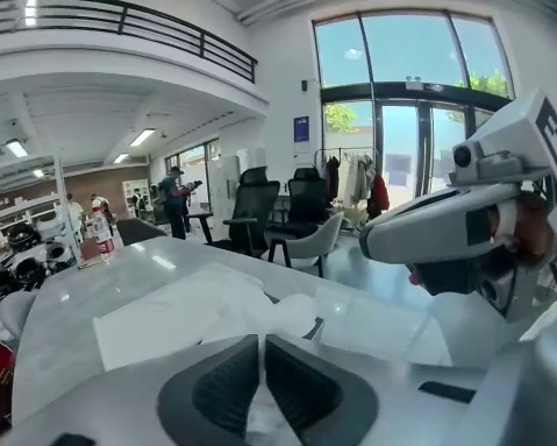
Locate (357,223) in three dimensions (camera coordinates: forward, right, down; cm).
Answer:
(288.1, 133.3, -2.2)

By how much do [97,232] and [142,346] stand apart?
65.1 cm

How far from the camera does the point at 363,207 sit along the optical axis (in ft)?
9.199

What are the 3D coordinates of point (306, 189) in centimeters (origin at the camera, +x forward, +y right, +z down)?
(235.9, 37.3, -45.4)

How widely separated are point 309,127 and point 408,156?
1718mm

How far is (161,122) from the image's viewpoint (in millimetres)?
3218

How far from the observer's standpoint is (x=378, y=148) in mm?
2748

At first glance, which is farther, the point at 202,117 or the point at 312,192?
the point at 202,117

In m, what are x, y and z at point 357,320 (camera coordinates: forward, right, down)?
(0.287, 0.154, 0.178)

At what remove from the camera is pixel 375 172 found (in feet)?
8.456

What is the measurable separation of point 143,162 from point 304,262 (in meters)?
5.913

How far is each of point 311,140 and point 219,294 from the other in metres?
3.225

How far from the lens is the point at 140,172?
14.792 feet

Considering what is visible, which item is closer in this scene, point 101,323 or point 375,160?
point 101,323

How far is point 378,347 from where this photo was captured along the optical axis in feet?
0.731

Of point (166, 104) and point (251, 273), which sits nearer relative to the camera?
point (251, 273)

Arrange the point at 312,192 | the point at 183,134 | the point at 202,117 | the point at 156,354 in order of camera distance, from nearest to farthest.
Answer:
1. the point at 156,354
2. the point at 312,192
3. the point at 202,117
4. the point at 183,134

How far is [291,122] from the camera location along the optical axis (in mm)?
3094

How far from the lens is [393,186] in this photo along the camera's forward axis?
275.9 centimetres

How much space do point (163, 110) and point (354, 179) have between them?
11.823 feet

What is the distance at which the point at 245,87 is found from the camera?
8.680 ft

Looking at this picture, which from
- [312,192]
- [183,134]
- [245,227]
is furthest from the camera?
[183,134]

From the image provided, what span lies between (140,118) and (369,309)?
14.435 feet
